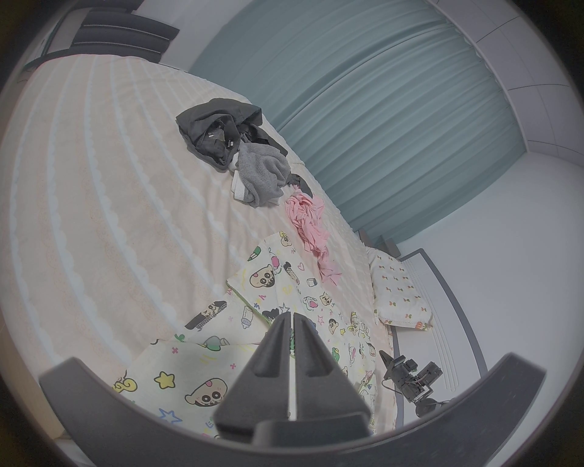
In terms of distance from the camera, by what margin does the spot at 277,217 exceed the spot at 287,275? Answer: roughly 0.12 m
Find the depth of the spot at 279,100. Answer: roughly 1.23 m
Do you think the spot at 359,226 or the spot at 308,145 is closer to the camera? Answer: the spot at 308,145
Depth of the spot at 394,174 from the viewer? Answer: roughly 1.25 m
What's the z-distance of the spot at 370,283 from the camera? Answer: roughly 0.86 m
